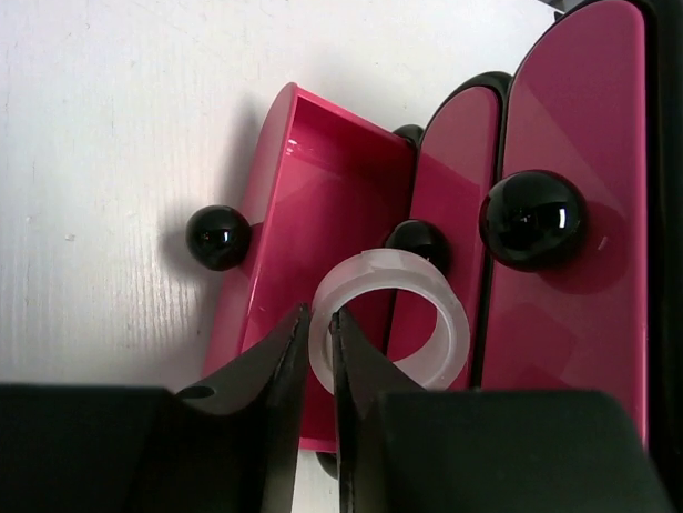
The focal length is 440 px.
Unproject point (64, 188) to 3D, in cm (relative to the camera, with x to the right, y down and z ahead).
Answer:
(-13.1, -3.2, 20.3)

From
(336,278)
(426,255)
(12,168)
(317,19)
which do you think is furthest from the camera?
(317,19)

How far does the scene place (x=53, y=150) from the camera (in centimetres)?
20.4

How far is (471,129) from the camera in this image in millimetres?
193

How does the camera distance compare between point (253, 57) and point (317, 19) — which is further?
point (317, 19)

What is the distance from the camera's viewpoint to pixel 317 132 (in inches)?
9.86

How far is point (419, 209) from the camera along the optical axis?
208 mm

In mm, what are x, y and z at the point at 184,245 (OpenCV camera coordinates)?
(-82, -5, 226)

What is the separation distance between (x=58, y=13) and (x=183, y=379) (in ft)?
0.630

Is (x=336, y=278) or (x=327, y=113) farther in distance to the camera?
(x=327, y=113)

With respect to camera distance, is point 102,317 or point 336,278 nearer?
point 336,278

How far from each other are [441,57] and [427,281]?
0.927 ft

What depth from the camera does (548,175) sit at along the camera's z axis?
0.127 m

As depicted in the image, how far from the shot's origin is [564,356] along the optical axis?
120mm

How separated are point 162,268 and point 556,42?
200 millimetres

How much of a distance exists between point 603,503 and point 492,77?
8.01 inches

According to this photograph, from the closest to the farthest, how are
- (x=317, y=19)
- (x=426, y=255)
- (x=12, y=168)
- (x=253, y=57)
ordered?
(x=426, y=255) < (x=12, y=168) < (x=253, y=57) < (x=317, y=19)

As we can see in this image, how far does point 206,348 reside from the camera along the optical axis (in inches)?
8.77

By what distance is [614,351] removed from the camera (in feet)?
0.357

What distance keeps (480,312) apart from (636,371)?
5.7cm

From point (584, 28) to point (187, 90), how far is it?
19.3cm

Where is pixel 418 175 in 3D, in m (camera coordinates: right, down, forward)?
(0.039, -0.040, 0.220)

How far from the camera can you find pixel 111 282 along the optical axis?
20.6 centimetres
